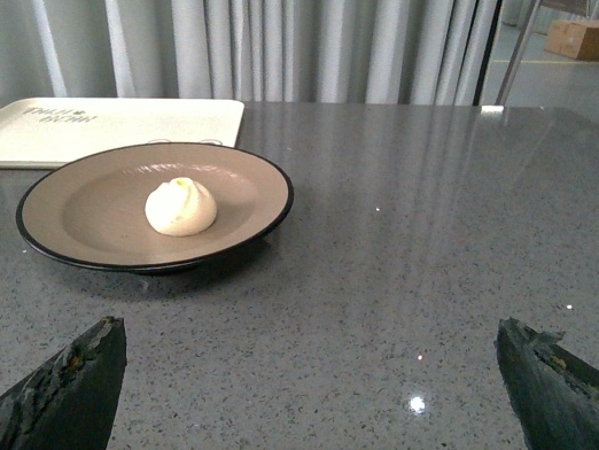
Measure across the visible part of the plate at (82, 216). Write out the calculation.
Real size: about 21.4 cm
Opposite edges: (16, 219), (293, 198)
Size in pixels = sqrt((293 - 16)^2 + (219 - 198)^2) = 278 px
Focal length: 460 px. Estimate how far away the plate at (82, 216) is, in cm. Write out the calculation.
Distance = focal length * real size / size in pixels = 460 * 21.4 / 278 = 35.4 cm
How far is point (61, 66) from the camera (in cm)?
78.0
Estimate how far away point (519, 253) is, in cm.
39.4
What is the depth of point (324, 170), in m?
0.542
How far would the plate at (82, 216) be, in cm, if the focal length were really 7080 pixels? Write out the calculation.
Distance = focal length * real size / size in pixels = 7080 * 21.4 / 278 = 545.0 cm
